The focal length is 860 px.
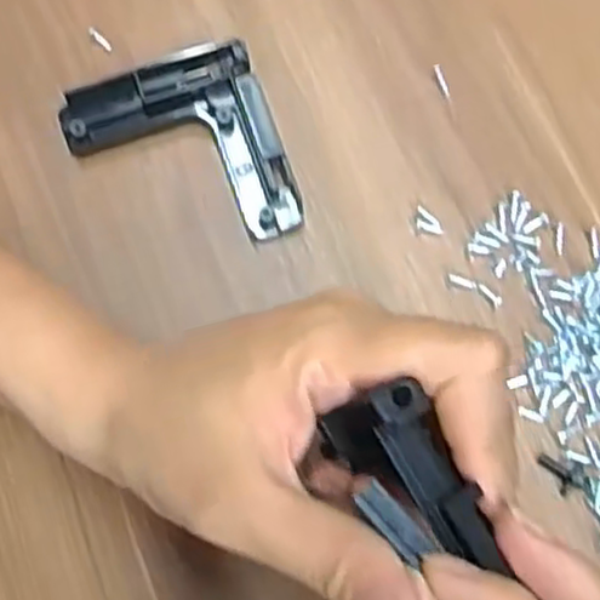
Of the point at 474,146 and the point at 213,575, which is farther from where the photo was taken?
the point at 474,146

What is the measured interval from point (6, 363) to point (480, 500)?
13.3 cm

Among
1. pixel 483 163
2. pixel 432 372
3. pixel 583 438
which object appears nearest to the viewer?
pixel 432 372

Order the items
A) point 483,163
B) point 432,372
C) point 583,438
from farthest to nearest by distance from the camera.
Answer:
1. point 483,163
2. point 583,438
3. point 432,372

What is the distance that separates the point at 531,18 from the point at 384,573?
0.246 meters

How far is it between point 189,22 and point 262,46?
0.102 feet

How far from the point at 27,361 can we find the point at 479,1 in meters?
0.224

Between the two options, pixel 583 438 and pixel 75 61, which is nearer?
pixel 583 438

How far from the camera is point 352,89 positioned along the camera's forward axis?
33.3cm

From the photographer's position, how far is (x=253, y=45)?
0.340 m

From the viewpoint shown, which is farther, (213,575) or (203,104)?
(203,104)

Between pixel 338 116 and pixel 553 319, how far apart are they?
0.362 ft

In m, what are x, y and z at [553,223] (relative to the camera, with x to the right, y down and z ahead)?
(0.093, -0.028, 0.316)

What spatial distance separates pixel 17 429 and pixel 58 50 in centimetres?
14.8

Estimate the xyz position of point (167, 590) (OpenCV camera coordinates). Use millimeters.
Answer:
(-46, 100, 296)

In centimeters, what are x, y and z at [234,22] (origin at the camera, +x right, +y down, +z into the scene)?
(-2.6, -11.0, 34.3)

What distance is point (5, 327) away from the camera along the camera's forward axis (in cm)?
24.2

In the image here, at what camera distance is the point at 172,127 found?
0.331 m

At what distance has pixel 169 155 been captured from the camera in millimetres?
328

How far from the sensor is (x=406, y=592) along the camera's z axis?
0.173 meters

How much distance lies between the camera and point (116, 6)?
1.138ft

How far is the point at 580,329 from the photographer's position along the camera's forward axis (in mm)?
303

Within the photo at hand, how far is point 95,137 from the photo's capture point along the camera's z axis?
327 mm
